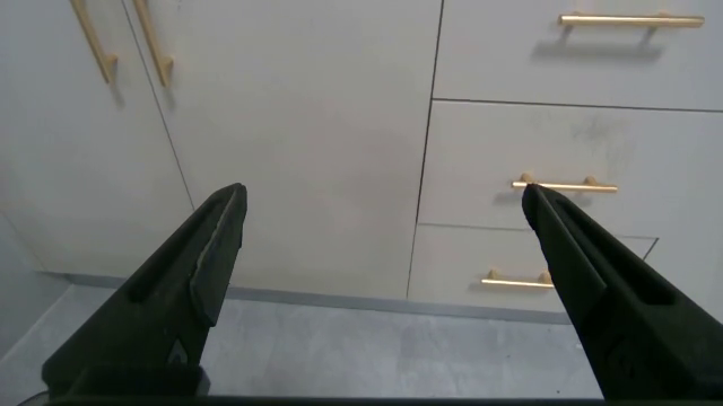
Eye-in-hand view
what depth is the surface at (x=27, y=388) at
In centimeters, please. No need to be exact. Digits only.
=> 69
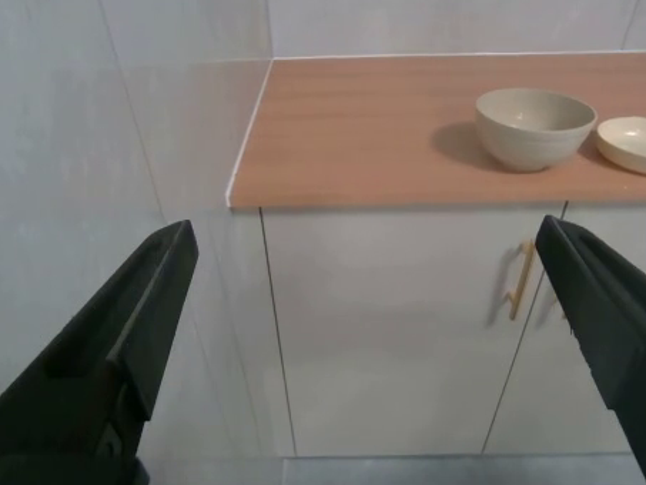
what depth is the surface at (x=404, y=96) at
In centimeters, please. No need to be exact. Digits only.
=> 79
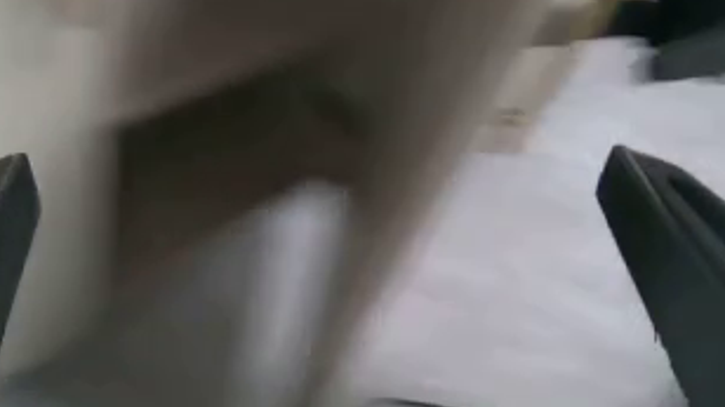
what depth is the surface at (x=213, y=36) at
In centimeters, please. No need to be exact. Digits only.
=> 62
